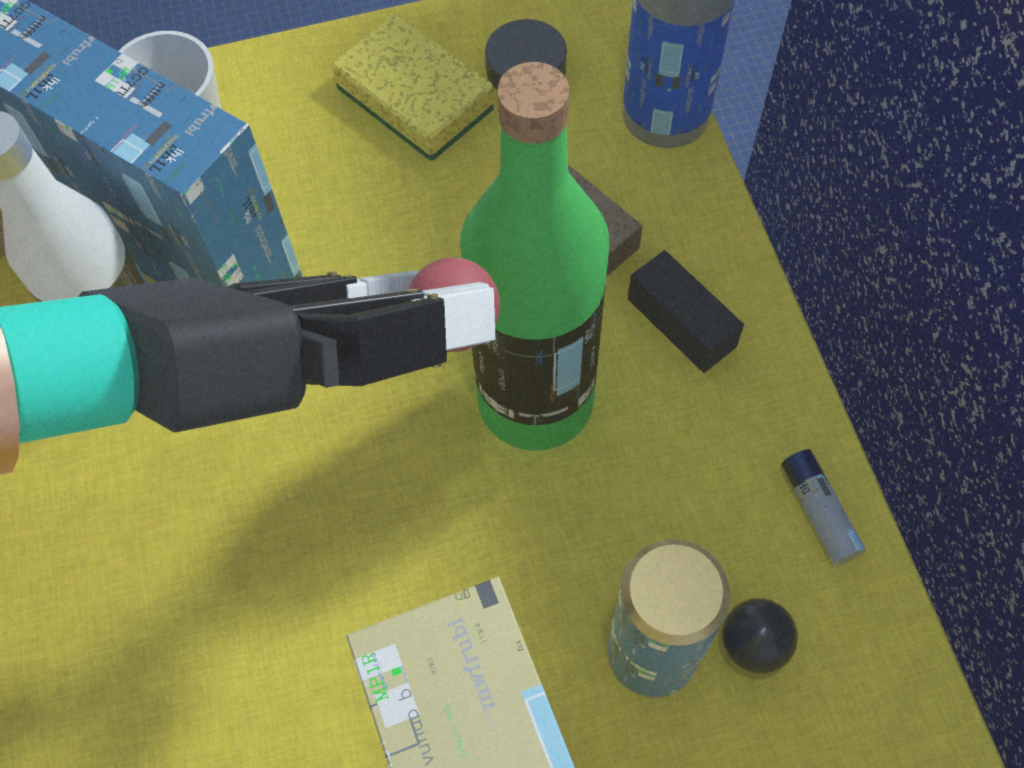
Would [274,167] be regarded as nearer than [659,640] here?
No

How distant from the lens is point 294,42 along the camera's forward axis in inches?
35.24

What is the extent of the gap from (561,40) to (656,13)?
0.14 m

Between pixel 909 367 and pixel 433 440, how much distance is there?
1.549 ft

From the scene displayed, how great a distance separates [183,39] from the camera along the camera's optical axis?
0.79m

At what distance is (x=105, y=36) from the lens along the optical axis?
1798mm

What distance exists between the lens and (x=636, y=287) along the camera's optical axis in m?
0.76

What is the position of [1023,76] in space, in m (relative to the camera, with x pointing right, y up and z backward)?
(0.324, 0.195, -0.734)

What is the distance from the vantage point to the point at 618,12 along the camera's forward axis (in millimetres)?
901

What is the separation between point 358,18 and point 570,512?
1.433ft

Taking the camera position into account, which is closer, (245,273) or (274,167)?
(245,273)

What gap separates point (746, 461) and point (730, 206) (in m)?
0.19

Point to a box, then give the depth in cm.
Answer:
[143, 153], 64.3 cm

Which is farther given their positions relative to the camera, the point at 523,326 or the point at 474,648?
the point at 523,326

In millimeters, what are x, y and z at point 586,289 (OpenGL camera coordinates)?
(37, 47, -580)

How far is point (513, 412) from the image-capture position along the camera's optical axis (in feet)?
2.28

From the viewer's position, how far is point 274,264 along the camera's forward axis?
75.5 cm

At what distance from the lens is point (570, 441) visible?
2.438ft
